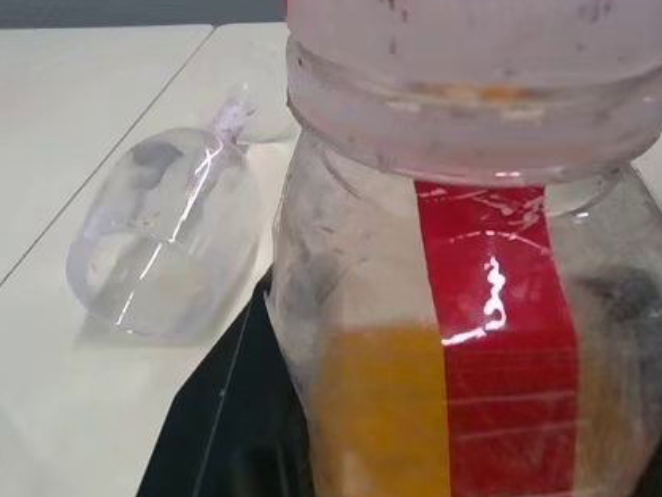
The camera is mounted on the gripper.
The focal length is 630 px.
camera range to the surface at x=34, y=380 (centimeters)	27.2
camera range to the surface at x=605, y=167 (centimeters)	5.7
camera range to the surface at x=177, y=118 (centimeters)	45.2
